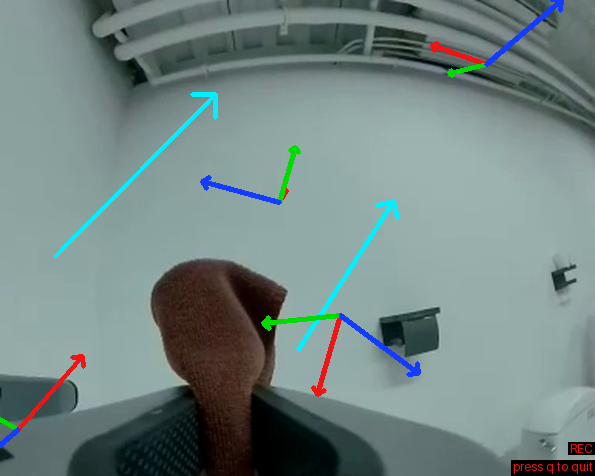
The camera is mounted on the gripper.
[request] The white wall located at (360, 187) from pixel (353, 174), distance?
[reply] 7.1 cm
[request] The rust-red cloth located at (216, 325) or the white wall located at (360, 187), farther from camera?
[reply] The white wall
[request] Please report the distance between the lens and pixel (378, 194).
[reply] 96.6 cm
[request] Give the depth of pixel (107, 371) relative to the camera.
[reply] 57.5 cm
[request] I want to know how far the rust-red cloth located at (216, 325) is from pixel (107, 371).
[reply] 92.1 cm
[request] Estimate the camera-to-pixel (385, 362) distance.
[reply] 71.8 cm
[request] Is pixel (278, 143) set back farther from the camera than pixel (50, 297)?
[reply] Yes
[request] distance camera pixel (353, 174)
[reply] 99.3 cm
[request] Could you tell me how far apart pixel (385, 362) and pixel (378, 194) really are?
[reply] 63.0 cm
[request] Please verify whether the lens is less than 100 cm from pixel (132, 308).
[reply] Yes
